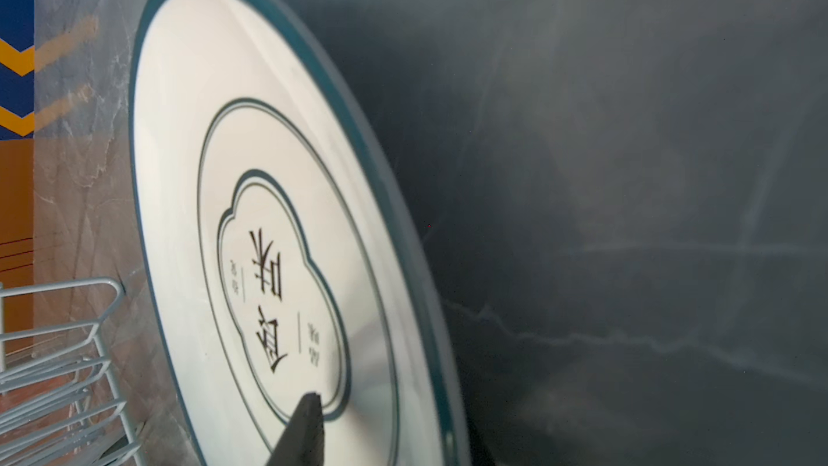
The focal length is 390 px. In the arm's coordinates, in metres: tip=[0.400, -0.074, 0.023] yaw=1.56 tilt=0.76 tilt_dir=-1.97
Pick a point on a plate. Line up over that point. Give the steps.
Plate: pixel (297, 300)
Going straight down, the gripper lands at: (383, 412)
Offset right in the image ≈ -0.033 m
Offset up in the image ≈ 0.016 m
Image right, in the arm's axes = (cos(yaw), sin(yaw)) = (cos(1.56), sin(1.56)) = (0.011, 1.000)
Image up, in the arm's axes = (-sin(yaw), cos(yaw)) = (-1.000, 0.011)
Move = offset right × image right + offset up × image up = -0.033 × (0.011, 1.000) + 0.016 × (-1.000, 0.011) = (-0.016, -0.033) m
New position = tip + move = (0.400, -0.074) + (-0.016, -0.033) = (0.384, -0.107) m
Length of the move = √((-0.016)² + (-0.033)²) = 0.037 m
Lined up already (within 0.02 m)? 0.037 ≥ 0.02, so no
